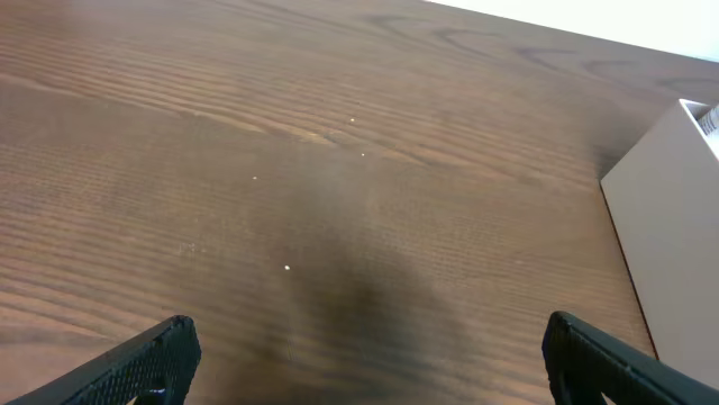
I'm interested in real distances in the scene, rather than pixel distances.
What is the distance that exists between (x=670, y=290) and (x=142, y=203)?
357 mm

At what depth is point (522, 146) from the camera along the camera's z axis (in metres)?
0.35

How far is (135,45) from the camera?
1.206 feet

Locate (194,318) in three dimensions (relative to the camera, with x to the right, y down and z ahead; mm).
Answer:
(-96, 66, 208)

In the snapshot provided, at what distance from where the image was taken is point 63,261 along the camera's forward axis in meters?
0.22

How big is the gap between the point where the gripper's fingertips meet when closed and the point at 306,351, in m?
0.13

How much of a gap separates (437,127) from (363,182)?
0.355ft

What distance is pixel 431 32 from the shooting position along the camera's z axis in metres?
0.48

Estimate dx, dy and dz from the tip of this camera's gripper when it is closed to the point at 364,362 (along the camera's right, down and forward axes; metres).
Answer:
(0.002, 0.057, 0.112)

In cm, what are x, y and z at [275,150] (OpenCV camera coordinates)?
(-7.2, -4.4, 30.2)

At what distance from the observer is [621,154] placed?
36.8 centimetres

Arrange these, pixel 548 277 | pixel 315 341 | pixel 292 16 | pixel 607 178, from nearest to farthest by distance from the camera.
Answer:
pixel 315 341 < pixel 548 277 < pixel 607 178 < pixel 292 16

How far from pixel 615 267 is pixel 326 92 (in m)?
0.29

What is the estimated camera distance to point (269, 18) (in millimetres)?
440

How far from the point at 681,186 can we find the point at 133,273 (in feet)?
1.17

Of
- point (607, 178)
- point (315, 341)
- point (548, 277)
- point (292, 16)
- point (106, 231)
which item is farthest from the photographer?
point (292, 16)

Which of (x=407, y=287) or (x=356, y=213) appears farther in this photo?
(x=356, y=213)

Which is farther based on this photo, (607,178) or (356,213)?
(607,178)

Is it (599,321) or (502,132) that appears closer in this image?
(599,321)

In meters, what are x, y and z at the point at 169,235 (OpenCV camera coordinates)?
(-0.128, 0.021, 0.240)

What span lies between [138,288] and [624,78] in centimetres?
58.6

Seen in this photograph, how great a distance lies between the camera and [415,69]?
1.361ft

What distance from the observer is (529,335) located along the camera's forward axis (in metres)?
0.23

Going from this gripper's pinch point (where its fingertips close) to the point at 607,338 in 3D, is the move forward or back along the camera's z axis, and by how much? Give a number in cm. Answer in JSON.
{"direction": "back", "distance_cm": 1.9}

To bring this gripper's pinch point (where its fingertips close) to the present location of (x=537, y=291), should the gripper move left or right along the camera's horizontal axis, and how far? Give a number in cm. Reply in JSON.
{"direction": "right", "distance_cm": 12.3}

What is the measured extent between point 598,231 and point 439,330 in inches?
6.74

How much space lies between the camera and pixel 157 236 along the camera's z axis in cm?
23.8
